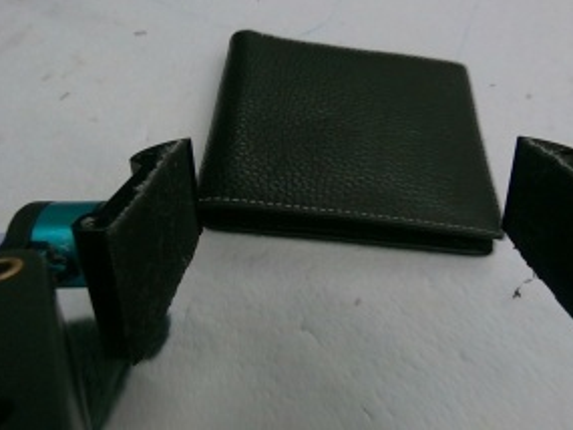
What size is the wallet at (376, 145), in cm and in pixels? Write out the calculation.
Real size ≈ 10.9 cm
Endpoints: (211, 127), (485, 158)
Apparent size = sqrt((485 - 211)^2 + (158 - 127)^2) = 276 px
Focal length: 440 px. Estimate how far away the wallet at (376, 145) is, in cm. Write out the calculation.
Distance from the camera = focal length * real size / apparent size = 440 * 10.9 / 276 = 17.4 cm
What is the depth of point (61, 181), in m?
0.161
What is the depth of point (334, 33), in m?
0.226
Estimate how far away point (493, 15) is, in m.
0.253
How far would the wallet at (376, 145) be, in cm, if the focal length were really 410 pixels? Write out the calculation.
Distance from the camera = focal length * real size / apparent size = 410 * 10.9 / 276 = 16.2 cm
